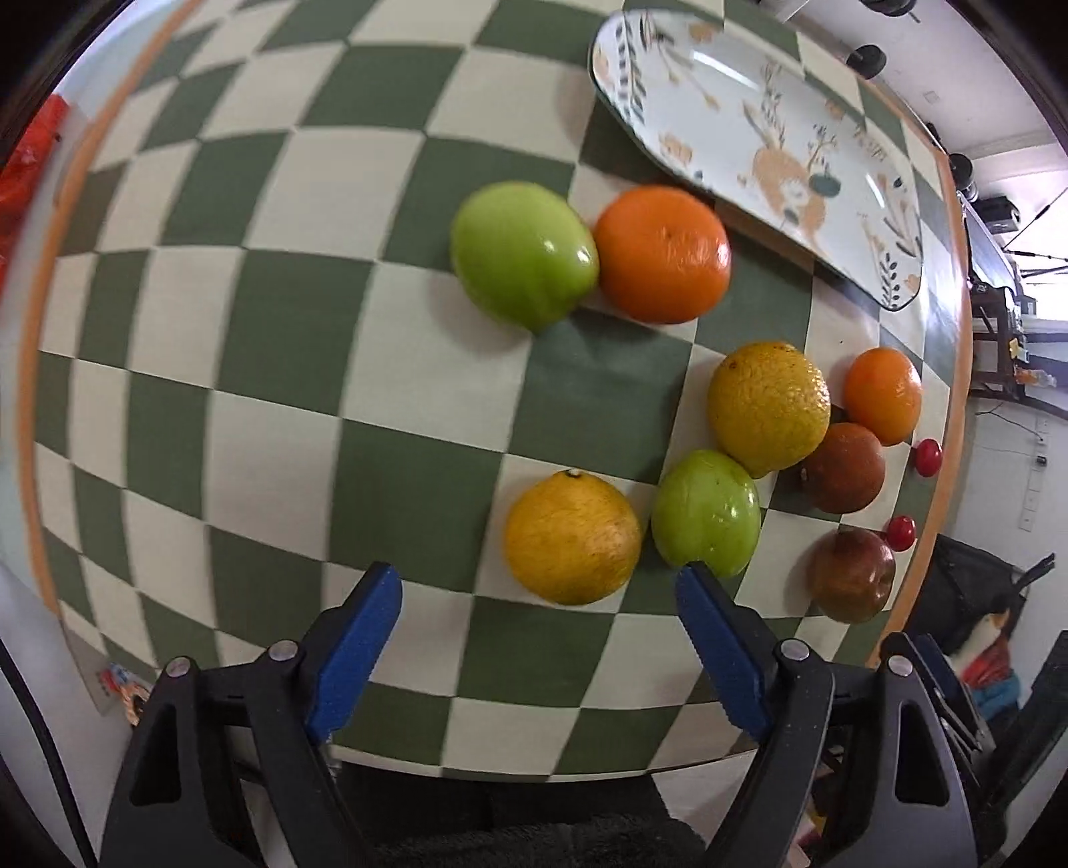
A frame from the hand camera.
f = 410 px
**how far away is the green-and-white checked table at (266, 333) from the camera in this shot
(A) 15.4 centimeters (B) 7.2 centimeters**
(A) 15.4 centimeters

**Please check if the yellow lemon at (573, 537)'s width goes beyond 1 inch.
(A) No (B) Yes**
(B) Yes

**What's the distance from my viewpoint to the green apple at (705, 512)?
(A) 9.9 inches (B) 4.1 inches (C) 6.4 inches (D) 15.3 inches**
(C) 6.4 inches

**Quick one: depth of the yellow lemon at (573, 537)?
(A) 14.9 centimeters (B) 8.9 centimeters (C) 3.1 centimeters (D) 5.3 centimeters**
(A) 14.9 centimeters

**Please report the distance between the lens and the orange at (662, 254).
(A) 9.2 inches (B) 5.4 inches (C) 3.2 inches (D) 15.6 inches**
(B) 5.4 inches

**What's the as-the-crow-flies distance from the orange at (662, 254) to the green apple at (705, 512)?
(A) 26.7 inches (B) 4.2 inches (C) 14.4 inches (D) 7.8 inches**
(B) 4.2 inches

